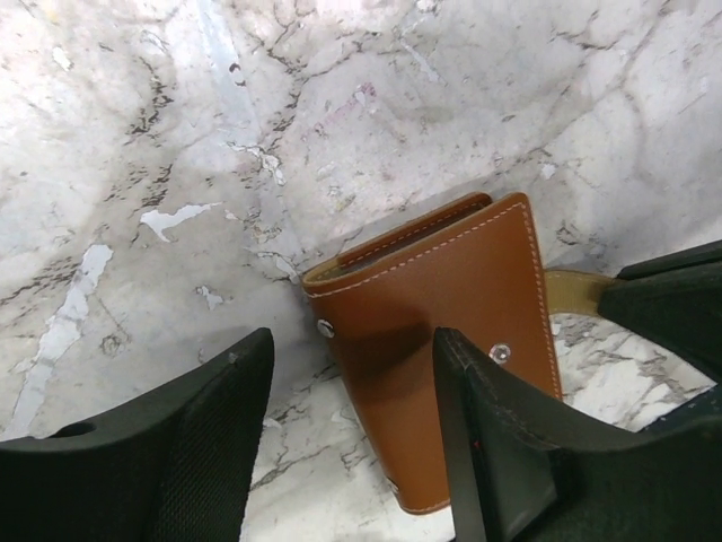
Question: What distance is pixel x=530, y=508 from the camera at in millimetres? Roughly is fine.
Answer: ~62 mm

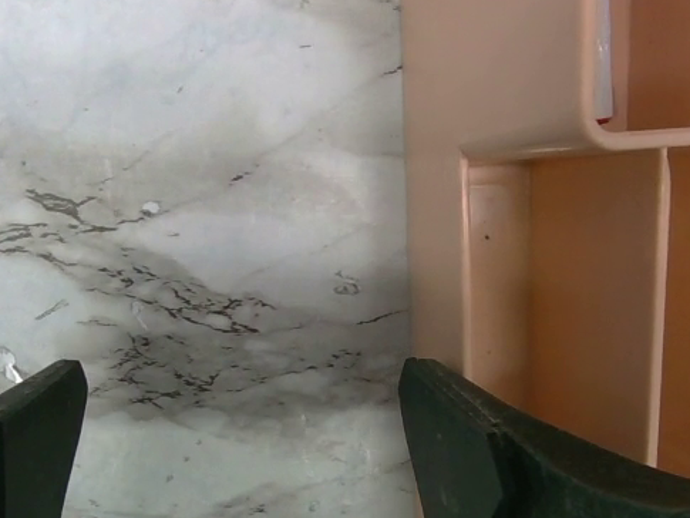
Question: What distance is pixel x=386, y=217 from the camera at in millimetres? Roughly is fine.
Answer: ~174 mm

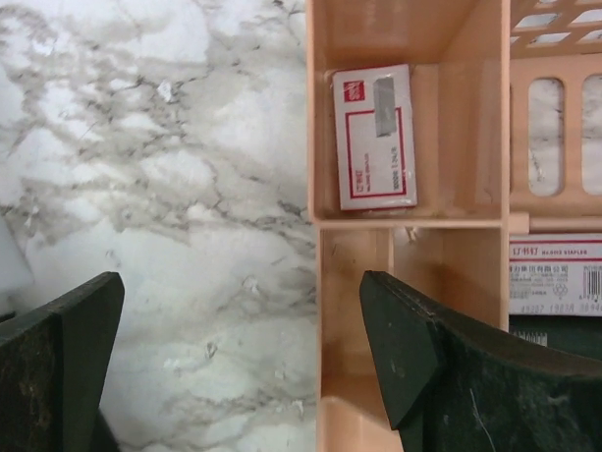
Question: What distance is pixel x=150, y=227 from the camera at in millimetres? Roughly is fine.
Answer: ~242 mm

